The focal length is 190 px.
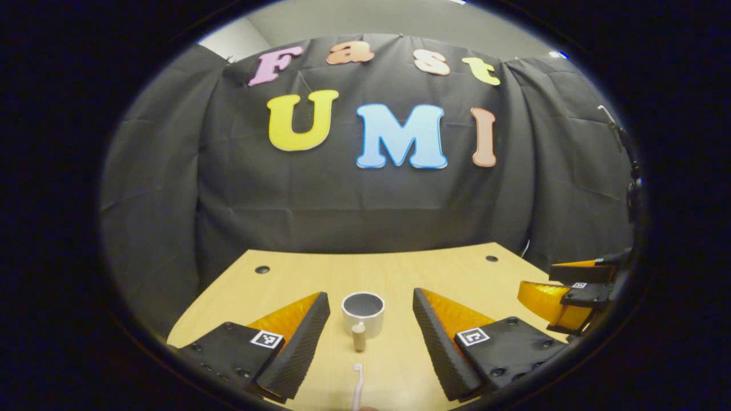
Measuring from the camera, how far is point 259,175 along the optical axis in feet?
2.06

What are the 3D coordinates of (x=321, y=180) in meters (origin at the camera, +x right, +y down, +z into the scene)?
(-0.163, -0.123, 0.649)

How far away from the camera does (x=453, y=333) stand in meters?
0.07

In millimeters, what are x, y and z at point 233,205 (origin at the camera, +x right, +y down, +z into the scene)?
(-579, -22, 647)

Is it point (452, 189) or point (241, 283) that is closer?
point (241, 283)

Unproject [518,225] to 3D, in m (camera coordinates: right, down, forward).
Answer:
(0.728, 0.082, 0.647)

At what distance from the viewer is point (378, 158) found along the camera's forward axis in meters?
0.63

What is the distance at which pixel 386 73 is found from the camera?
1.704 feet

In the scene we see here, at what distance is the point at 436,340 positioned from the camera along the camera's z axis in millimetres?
65

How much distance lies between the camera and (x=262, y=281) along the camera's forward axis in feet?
1.57

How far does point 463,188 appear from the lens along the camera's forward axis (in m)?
0.69

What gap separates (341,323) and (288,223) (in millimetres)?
486

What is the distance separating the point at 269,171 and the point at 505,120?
104.6 centimetres

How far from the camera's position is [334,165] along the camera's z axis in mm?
636

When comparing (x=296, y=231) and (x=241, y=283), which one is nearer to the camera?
(x=241, y=283)

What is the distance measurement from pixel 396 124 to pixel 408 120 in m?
0.05

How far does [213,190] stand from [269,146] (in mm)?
362

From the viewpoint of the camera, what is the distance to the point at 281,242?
2.320ft

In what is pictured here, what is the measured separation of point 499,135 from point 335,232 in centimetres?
86.4

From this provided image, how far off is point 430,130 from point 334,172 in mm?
410
